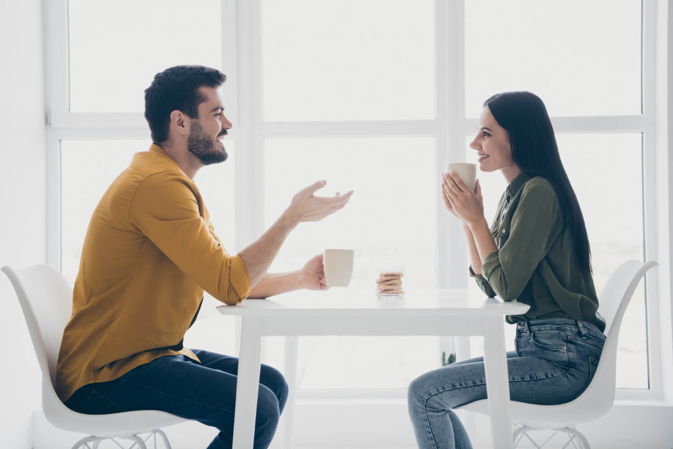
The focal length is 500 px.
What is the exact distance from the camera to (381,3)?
242cm

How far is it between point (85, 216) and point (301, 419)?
4.66ft

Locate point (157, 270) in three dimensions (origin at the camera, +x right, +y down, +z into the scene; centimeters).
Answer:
(-45, 12, 126)

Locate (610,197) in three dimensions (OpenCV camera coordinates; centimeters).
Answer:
(129, -13, 237)

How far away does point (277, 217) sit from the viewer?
2.47 meters

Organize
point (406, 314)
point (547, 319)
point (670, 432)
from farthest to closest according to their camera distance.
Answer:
point (670, 432) → point (547, 319) → point (406, 314)

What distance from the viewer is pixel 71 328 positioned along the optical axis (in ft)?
4.08

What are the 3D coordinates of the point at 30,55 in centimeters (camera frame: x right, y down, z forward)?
(-140, -77, 230)

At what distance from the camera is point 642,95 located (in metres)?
2.37

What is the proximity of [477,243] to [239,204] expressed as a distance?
4.31 ft

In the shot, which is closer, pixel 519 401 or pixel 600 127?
pixel 519 401

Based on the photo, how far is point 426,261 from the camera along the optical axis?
241 cm

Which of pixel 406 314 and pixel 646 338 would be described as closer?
pixel 406 314

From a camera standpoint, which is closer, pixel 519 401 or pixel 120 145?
pixel 519 401

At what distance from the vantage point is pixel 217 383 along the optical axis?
1196 millimetres

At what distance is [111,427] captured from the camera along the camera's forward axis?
1.19 metres

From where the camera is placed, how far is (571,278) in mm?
1316

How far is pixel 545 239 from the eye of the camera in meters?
1.26

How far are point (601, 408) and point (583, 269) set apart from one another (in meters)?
0.35

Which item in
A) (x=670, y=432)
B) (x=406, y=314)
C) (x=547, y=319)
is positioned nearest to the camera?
(x=406, y=314)

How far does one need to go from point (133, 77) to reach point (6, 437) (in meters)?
1.67

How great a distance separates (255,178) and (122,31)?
38.6 inches

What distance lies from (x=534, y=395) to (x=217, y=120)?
1.15 metres
